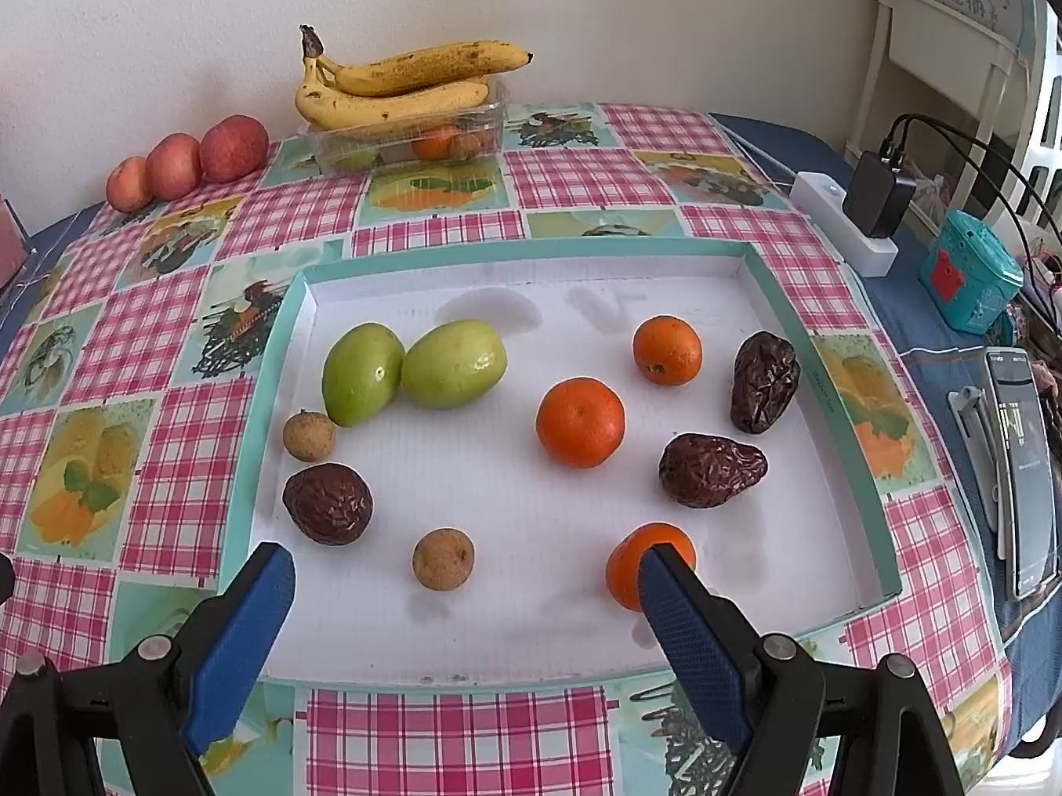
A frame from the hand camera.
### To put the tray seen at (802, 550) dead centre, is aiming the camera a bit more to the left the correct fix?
no

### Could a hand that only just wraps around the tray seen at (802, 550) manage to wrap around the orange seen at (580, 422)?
yes

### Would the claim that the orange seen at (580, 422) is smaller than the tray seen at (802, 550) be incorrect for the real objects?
no

